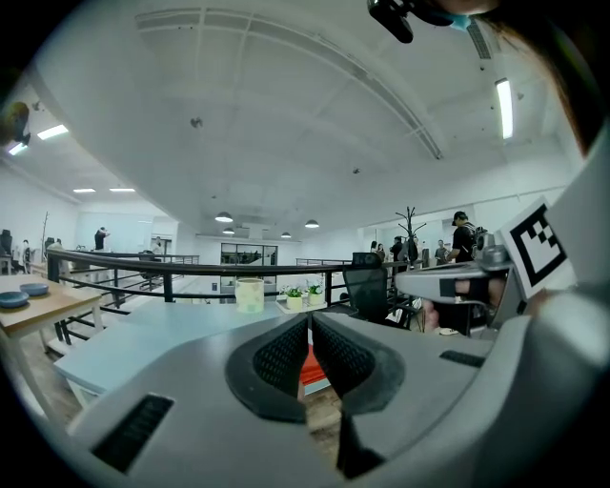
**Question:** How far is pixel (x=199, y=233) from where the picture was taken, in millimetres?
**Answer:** approx. 5368 millimetres

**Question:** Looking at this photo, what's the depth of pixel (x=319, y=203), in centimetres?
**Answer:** approx. 530.2 centimetres

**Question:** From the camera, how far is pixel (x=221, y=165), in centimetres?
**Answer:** approx. 311.6 centimetres

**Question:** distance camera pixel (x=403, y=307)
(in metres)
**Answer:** approx. 1.112 metres

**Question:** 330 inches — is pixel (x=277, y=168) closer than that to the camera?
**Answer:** yes

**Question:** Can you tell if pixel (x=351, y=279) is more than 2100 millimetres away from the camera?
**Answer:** no

